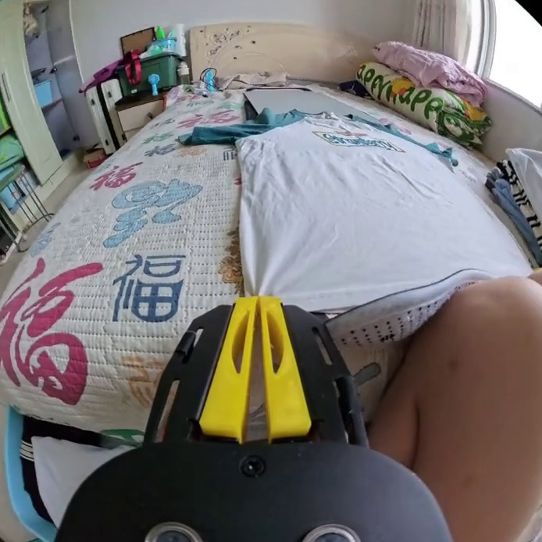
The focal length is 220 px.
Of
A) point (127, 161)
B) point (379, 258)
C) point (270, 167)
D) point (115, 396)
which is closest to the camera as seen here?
point (115, 396)

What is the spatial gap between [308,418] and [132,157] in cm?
83.9

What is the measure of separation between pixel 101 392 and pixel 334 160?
0.652 metres

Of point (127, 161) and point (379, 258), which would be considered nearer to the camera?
point (379, 258)

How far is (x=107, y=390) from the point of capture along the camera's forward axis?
204mm

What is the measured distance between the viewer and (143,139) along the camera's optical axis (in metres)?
0.748

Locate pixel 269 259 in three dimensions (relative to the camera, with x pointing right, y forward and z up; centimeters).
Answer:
(-0.3, 29.9, 1.6)

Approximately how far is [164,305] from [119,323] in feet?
0.211

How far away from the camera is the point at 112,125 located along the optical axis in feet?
5.772

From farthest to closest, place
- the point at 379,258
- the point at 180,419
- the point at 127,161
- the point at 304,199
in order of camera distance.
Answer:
the point at 127,161
the point at 304,199
the point at 379,258
the point at 180,419

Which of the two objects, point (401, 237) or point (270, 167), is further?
point (270, 167)

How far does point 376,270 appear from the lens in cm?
29.2

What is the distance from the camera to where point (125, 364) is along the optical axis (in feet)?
0.690

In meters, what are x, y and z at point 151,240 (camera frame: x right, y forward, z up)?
(-0.198, 0.331, 0.054)

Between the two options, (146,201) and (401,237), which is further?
(146,201)

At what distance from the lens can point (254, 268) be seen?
294mm

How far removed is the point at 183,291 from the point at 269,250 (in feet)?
0.424

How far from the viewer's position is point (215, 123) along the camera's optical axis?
80.7 centimetres

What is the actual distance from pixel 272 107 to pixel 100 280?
107.9 centimetres

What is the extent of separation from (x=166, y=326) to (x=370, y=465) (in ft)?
0.810

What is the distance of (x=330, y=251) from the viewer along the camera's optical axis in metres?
0.311

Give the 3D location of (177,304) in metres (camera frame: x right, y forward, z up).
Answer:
(-0.116, 0.254, -0.040)

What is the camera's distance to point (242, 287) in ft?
0.928
